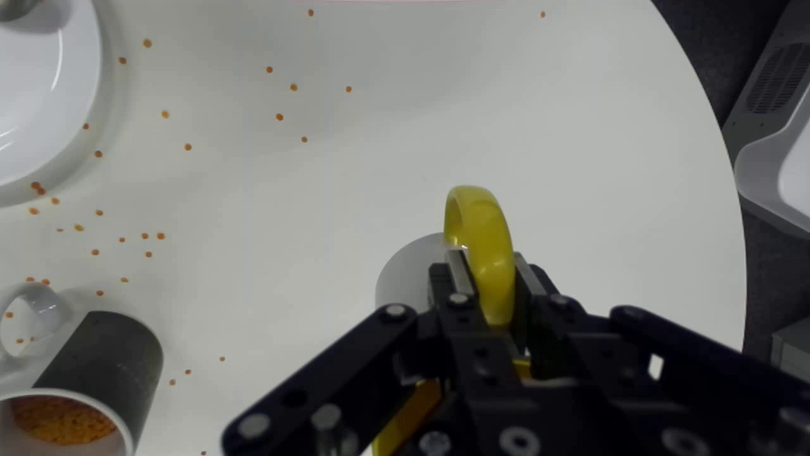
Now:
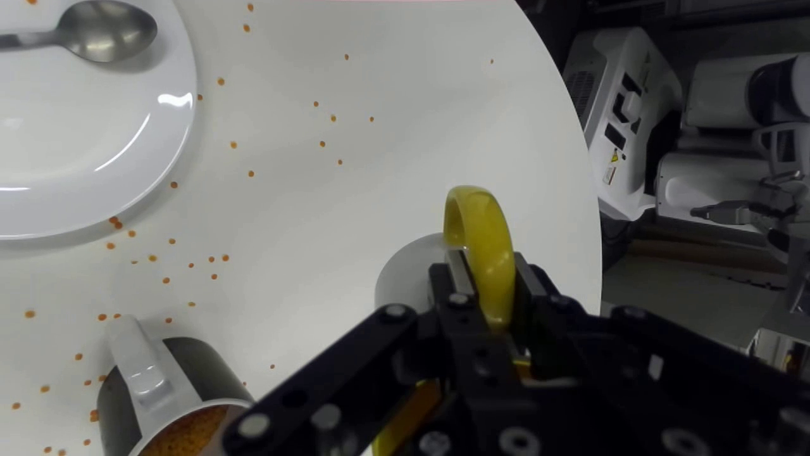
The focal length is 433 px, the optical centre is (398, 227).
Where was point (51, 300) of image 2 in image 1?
out of view
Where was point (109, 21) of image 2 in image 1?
out of view
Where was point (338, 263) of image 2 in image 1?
[303, 257]
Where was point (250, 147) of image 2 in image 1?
[184, 118]
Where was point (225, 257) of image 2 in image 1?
[160, 235]
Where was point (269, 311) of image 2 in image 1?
[214, 299]
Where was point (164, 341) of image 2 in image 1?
[89, 313]
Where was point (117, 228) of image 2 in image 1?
[40, 194]
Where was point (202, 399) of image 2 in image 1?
[34, 385]
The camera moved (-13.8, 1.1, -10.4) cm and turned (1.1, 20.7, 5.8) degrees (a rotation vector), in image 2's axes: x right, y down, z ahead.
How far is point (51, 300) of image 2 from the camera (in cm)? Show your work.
Match in image 1: out of view, so can't triangulate
Depth by eye ≈ 27.5 cm
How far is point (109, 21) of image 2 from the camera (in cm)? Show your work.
Match in image 1: out of view, so can't triangulate
Depth by eye ≈ 25.0 cm
